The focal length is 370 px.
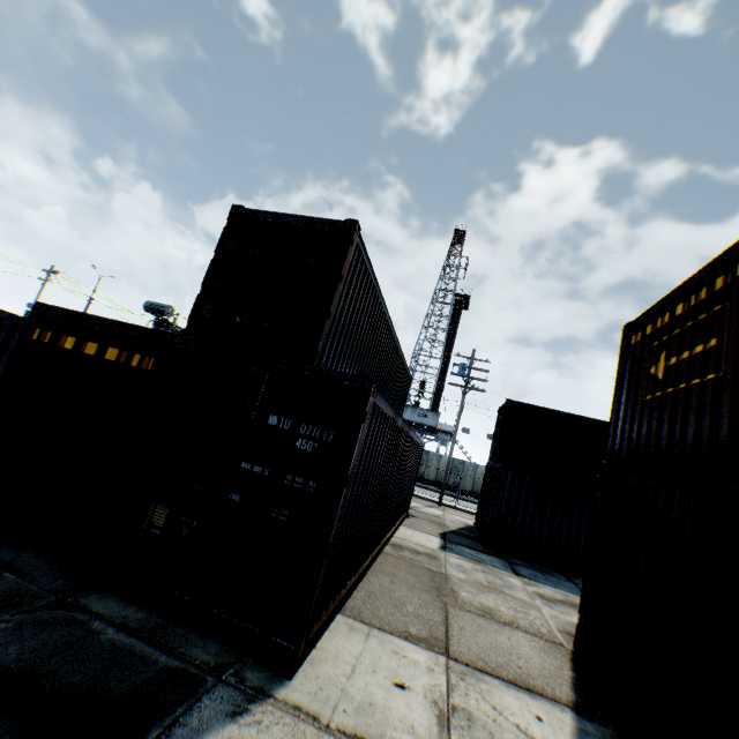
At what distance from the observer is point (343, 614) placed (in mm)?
5098

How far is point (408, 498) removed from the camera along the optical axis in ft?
45.9

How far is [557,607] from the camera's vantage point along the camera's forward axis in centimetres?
822

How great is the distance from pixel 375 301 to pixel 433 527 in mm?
9523

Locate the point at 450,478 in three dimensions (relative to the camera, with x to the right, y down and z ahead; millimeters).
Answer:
(8275, 11093, 37562)

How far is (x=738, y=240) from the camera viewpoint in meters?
4.67

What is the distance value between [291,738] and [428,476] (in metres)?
36.7

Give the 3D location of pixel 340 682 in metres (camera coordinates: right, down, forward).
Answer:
(-0.29, 3.11, 3.67)

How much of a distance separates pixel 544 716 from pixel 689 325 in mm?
5363

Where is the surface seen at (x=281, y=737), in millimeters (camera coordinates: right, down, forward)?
(-680, 2832, 2846)

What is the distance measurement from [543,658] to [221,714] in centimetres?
482

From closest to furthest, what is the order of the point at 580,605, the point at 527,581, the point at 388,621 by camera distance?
the point at 388,621 < the point at 580,605 < the point at 527,581

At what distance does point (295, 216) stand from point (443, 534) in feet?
38.1

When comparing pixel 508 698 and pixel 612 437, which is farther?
pixel 612 437

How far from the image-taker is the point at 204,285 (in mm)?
6855

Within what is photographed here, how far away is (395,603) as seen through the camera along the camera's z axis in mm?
5984

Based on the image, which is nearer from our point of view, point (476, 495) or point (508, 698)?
point (508, 698)

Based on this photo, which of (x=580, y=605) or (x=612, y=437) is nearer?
(x=580, y=605)

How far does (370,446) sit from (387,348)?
6727mm

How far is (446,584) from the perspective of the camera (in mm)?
7652

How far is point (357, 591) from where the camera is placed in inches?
237

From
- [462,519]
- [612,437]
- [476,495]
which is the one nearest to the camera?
[612,437]

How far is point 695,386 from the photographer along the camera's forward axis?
16.0 ft
